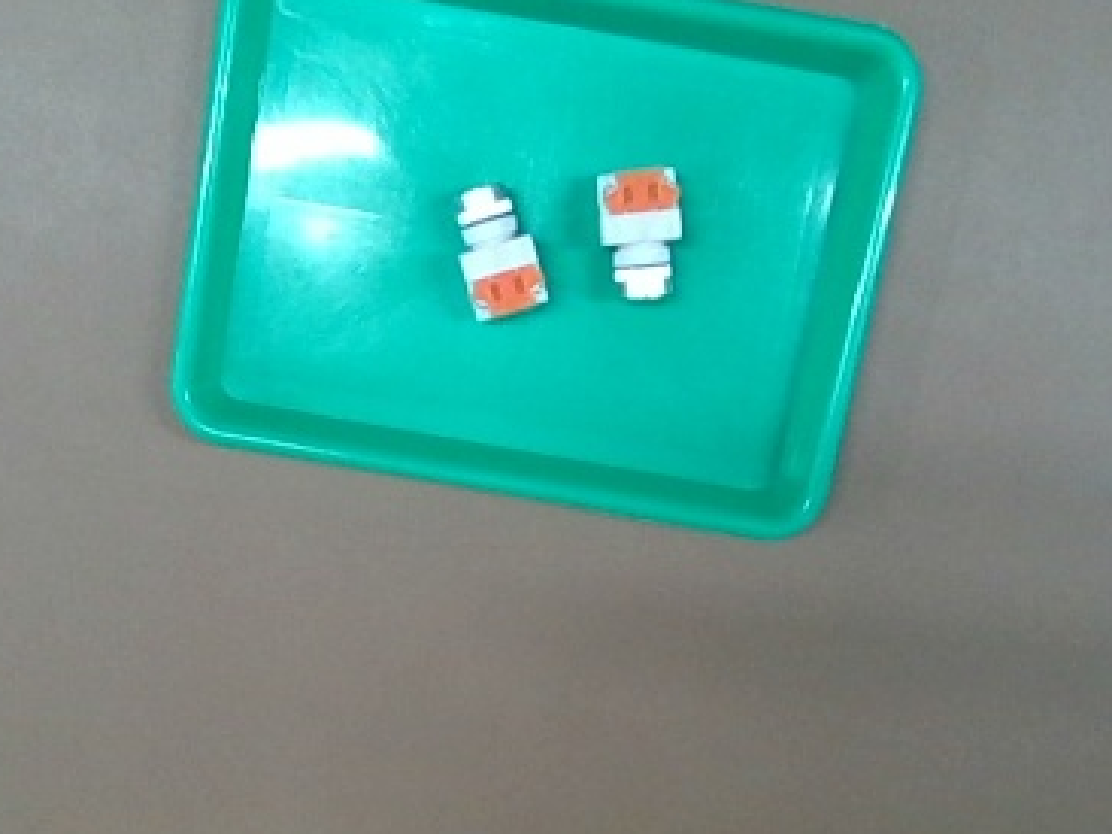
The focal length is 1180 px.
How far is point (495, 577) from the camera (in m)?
0.633
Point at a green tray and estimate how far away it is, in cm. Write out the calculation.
Location: (383, 353)
Edges: (200, 173), (874, 293)
Apparent size = √((874 - 200)² + (293 - 173)²) = 685 px
Real size ≈ 33.7 cm
Depth = focal length × real size / apparent size = 1180 × 33.7 / 685 = 58.1 cm
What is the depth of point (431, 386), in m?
0.615
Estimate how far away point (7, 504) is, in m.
0.630
